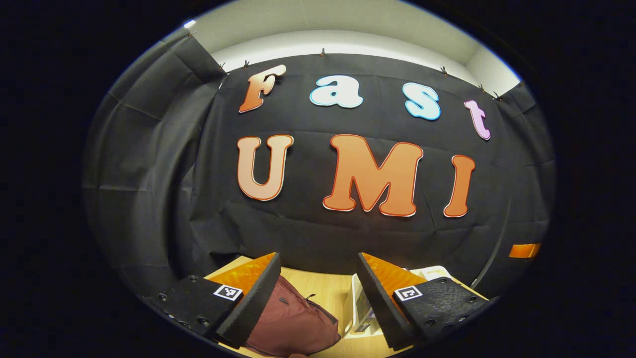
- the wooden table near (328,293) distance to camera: 0.52 m
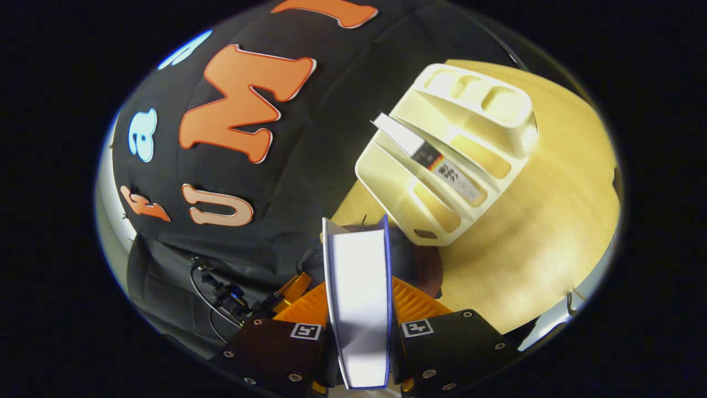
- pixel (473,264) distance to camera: 0.29 m
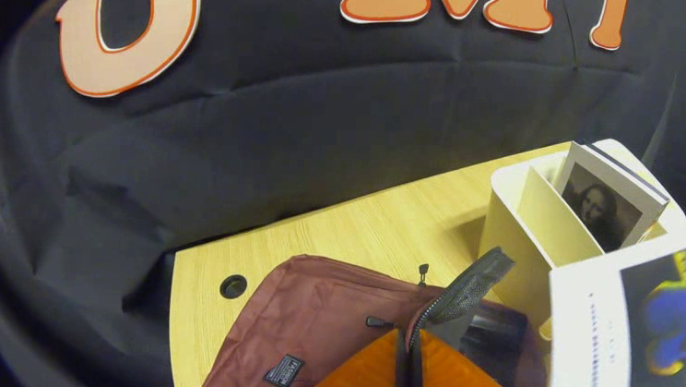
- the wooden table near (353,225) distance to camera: 0.58 m
